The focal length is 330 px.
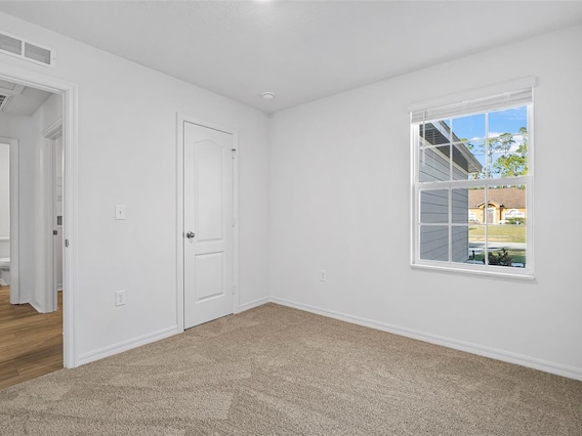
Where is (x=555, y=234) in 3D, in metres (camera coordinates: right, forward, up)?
(1.98, 2.43, -0.13)

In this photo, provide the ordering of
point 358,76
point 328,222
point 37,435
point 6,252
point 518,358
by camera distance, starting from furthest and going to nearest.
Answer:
1. point 6,252
2. point 328,222
3. point 358,76
4. point 518,358
5. point 37,435

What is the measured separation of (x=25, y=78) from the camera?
2.32 meters

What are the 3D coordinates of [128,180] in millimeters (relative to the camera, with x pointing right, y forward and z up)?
(-1436, 2892, 331)

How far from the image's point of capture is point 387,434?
176 cm

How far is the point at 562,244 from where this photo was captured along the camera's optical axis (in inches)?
94.6

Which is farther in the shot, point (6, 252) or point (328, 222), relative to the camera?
point (6, 252)

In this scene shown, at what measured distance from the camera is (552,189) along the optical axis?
244 centimetres

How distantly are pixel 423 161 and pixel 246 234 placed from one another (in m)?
2.21

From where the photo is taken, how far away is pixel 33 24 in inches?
92.0

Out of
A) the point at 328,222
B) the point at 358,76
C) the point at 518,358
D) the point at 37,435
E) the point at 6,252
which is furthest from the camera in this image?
the point at 6,252

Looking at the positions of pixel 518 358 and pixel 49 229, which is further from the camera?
pixel 49 229

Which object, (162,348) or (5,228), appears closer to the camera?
(162,348)

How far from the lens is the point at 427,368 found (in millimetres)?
2506

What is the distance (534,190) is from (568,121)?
536 mm

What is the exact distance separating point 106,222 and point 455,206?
121 inches

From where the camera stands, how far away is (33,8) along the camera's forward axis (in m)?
2.17

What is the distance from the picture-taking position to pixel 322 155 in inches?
152

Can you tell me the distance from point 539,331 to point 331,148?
2538 millimetres

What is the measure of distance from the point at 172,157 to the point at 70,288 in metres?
1.46

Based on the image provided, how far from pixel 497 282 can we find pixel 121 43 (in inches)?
142

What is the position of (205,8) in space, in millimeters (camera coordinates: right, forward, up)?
(-571, 2183, 1402)

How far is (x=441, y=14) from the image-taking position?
7.36 feet
